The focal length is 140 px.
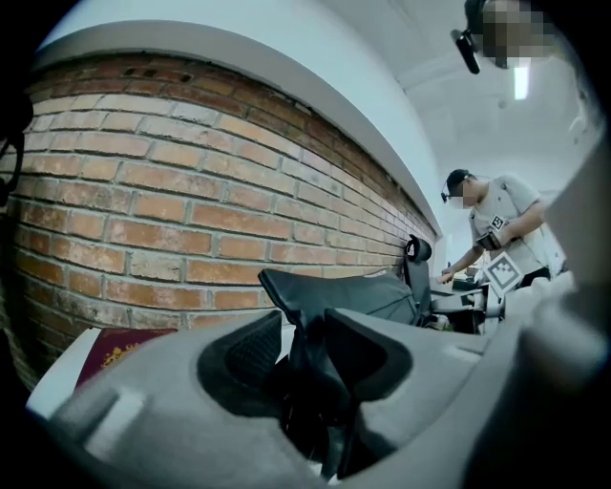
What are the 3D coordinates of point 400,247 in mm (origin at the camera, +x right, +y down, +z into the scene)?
(616, 34, 838)

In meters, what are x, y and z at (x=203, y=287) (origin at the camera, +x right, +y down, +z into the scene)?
(-0.213, 0.093, 0.258)

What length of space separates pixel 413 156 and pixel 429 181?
44.1 cm

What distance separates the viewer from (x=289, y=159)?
36.8 cm

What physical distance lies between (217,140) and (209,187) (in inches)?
4.58

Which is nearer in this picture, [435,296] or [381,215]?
[381,215]

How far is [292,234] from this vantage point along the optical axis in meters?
0.38

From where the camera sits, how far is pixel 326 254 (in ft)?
1.49

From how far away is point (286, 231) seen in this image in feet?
1.22

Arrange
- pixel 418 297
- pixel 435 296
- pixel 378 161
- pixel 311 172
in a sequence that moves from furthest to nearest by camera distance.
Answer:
pixel 435 296 > pixel 418 297 > pixel 378 161 > pixel 311 172

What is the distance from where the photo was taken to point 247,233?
0.31m

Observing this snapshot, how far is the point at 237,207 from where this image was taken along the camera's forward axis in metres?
0.30

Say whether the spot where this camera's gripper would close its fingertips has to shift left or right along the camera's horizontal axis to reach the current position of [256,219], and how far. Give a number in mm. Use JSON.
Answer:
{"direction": "left", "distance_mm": 123}

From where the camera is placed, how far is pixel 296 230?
387 millimetres

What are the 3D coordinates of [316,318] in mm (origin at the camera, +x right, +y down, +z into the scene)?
(8, 56, 98)

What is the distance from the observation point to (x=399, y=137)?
0.53 meters

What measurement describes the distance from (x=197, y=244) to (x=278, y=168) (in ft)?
0.87

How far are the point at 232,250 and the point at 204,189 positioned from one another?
14.4 cm

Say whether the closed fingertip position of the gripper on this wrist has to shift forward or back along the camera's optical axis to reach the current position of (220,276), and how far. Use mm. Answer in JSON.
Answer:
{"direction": "forward", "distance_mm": 169}

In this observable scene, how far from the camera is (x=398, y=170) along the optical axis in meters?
0.61

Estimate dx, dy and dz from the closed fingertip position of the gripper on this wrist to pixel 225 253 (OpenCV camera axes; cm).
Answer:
(-17.9, -3.0, 17.6)

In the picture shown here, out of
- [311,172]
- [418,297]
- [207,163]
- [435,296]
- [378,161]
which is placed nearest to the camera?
[207,163]

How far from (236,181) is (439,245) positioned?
9.194ft

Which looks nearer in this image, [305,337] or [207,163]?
[305,337]

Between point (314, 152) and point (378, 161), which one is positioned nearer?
point (314, 152)

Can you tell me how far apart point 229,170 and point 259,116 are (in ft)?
0.61

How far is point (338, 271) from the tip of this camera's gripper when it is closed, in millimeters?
397
